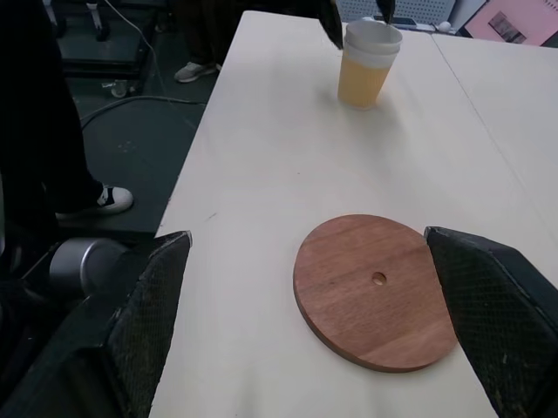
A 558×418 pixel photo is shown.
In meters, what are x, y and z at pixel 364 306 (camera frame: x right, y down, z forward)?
(0.069, 0.074, 0.262)

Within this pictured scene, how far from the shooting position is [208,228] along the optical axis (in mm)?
312

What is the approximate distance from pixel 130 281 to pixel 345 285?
227 millimetres

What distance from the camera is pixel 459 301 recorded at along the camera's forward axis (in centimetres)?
8.5

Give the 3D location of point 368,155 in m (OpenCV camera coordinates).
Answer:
(0.111, -0.063, 0.404)

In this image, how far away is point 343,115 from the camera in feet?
1.496

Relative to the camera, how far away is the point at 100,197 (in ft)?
4.027

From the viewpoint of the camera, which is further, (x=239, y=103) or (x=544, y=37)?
(x=544, y=37)

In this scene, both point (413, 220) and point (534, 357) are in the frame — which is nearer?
point (534, 357)

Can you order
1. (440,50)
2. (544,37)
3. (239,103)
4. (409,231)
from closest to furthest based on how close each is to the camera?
1. (409,231)
2. (239,103)
3. (440,50)
4. (544,37)

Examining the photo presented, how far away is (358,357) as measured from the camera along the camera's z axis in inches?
9.32

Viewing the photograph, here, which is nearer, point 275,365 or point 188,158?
point 275,365

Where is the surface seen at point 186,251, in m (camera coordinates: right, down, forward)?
(-0.025, 0.012, 0.099)

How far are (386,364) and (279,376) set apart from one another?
0.244 feet

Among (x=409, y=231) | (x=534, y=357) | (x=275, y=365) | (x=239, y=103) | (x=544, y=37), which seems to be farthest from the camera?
(x=544, y=37)

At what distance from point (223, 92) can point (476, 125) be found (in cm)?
35.1

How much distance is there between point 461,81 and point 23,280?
0.651 m

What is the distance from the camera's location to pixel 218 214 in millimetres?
324

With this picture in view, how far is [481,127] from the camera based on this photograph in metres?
0.468

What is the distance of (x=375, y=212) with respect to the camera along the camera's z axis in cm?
34.1

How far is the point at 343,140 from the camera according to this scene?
41.9 cm

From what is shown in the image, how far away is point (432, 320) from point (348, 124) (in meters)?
0.268

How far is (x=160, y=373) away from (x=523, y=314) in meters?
0.076
